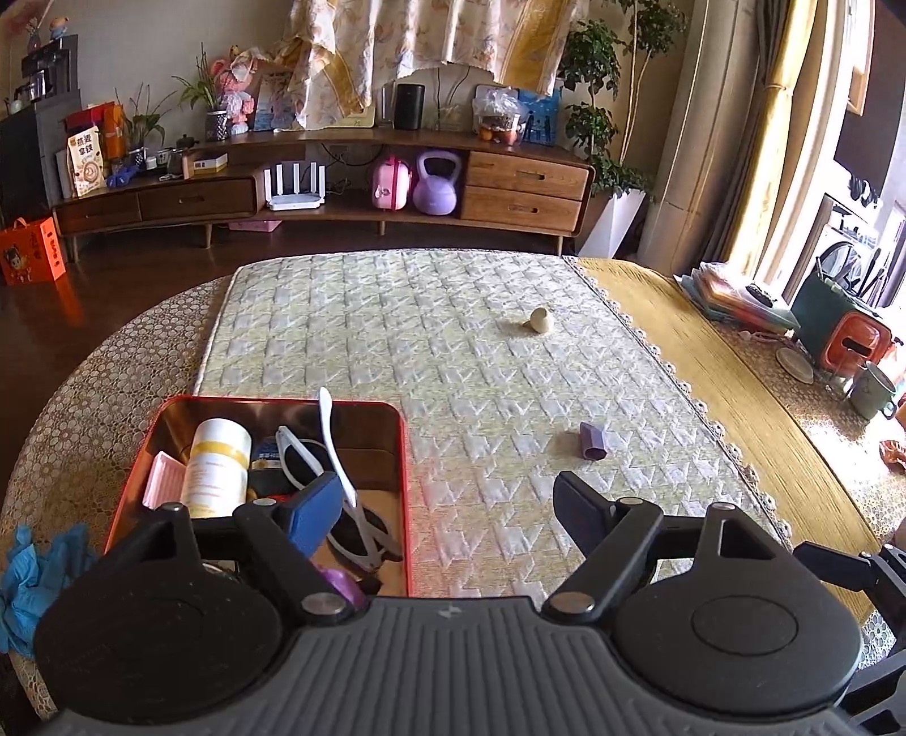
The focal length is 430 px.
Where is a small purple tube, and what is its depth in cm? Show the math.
Location: (593, 442)
Opposite edges: (591, 423), (594, 461)
Size in pixels = √((594 - 591)² + (461 - 423)²) = 38 px
Actual size ≈ 3.4 cm
Distance from the camera = focal length · actual size / size in pixels = 430 · 3.4 / 38 = 38.5 cm
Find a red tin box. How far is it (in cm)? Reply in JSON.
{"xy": [368, 432], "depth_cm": 31.2}
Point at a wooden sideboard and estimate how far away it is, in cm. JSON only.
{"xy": [521, 187], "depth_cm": 157.3}
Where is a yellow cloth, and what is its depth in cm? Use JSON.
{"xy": [708, 397], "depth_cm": 44.7}
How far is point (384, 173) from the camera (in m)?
1.52
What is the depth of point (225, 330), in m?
0.43
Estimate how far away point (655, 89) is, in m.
1.41
